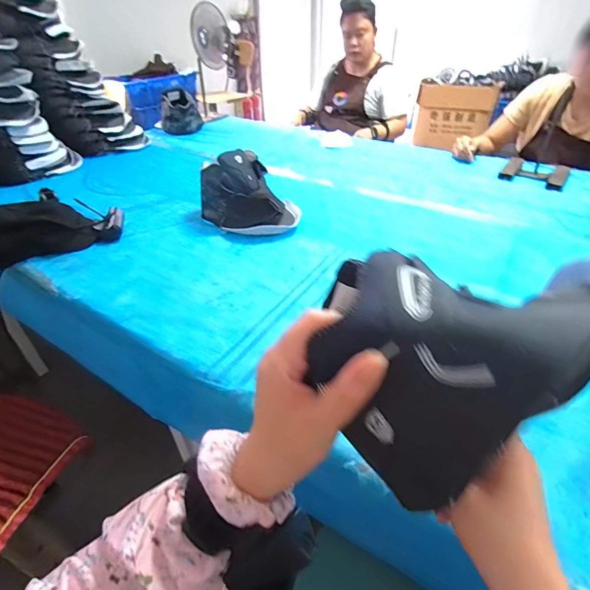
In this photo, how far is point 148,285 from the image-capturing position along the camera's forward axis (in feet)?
2.392

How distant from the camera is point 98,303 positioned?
70.4cm

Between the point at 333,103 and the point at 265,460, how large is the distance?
78.63 inches

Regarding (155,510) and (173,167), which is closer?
(155,510)

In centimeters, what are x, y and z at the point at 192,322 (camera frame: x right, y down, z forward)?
(-17.9, 4.8, 64.8)

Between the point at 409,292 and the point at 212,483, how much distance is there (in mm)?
169

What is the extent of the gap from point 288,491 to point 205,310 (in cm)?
43.8

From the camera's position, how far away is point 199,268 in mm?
770

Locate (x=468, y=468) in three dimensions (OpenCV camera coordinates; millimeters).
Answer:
(89, 90, 192)

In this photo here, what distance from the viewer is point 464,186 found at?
3.497 ft

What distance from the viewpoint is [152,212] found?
985mm

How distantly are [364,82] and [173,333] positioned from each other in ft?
5.564

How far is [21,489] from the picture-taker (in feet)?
2.469

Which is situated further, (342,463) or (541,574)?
(342,463)

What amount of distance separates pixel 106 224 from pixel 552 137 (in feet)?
4.766

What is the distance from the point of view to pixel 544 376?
17.0 centimetres

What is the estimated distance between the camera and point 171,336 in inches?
24.69

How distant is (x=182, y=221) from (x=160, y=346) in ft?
1.412

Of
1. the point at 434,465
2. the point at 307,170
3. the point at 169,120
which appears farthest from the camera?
the point at 169,120

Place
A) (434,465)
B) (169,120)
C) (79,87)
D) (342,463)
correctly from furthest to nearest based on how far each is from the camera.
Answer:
1. (169,120)
2. (79,87)
3. (342,463)
4. (434,465)

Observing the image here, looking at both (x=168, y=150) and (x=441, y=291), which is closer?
(x=441, y=291)

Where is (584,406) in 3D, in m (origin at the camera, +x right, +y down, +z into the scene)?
(0.374, 0.144, 0.480)

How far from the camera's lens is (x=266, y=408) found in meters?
0.235
